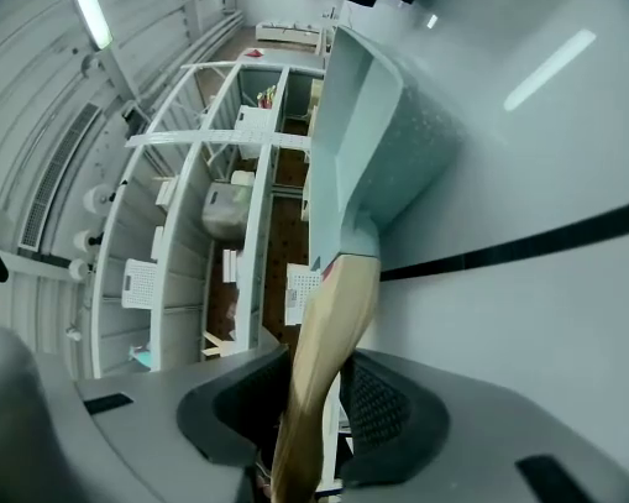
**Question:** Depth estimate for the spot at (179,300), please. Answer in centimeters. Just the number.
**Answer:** 89.1

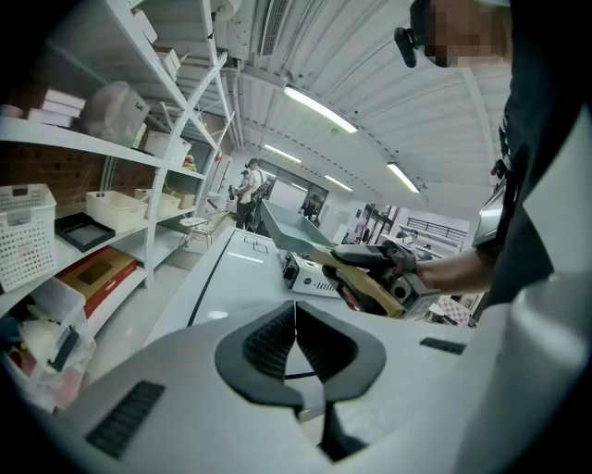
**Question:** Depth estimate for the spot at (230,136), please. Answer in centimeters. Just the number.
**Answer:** 332.1

